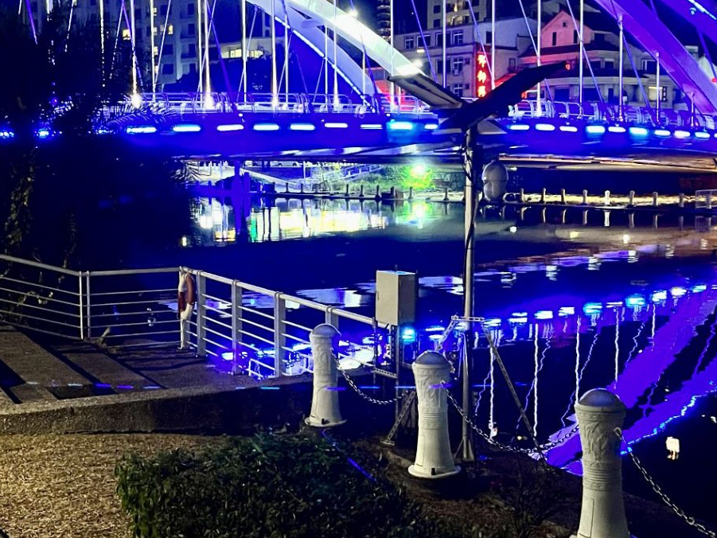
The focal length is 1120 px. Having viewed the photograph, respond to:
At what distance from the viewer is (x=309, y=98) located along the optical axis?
47.3 metres

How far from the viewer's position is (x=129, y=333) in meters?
15.8

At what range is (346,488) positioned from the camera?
5.92 metres

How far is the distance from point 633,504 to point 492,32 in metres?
69.4

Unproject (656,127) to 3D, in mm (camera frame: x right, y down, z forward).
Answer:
(14334, -6795, 53557)

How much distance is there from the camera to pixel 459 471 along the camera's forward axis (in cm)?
805

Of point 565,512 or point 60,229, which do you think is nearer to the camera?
point 565,512

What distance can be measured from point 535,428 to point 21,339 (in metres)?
6.48

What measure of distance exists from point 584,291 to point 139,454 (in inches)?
774

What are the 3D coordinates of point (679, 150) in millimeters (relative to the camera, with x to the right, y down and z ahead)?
(15559, -5770, 54039)

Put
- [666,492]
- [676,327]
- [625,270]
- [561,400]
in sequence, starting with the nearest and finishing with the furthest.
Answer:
[666,492] → [561,400] → [676,327] → [625,270]

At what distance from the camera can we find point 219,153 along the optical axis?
38391 millimetres

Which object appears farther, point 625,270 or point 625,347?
point 625,270

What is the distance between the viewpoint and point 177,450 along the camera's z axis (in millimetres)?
6615

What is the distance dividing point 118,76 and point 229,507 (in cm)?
1485

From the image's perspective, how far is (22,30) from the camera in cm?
1866

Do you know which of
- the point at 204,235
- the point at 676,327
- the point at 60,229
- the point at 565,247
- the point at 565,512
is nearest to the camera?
the point at 565,512

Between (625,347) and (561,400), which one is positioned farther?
(625,347)

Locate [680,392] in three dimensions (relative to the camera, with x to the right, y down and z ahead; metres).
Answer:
(4.41, 1.68, 15.44)

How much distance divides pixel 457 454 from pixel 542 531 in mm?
2074

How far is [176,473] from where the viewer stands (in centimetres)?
600

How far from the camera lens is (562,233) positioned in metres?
47.8

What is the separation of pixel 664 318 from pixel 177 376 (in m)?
12.9
